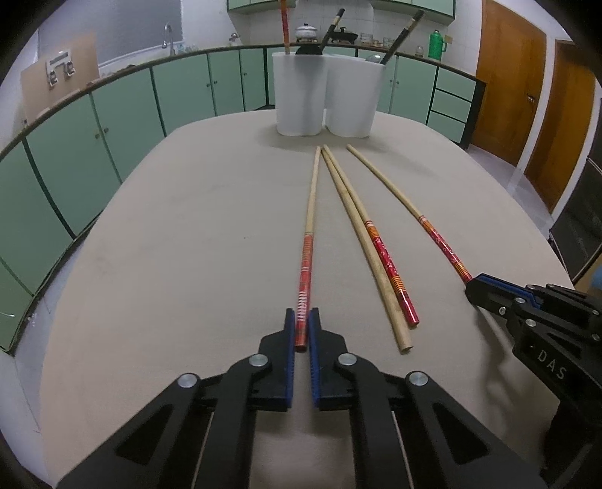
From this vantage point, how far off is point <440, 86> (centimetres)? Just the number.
131.4
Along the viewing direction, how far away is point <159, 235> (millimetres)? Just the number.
168
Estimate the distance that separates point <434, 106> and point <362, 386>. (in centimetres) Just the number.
230.4
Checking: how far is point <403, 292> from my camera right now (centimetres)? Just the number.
13.1
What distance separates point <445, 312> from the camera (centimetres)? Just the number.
12.6
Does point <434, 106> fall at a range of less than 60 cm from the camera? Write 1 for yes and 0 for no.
0
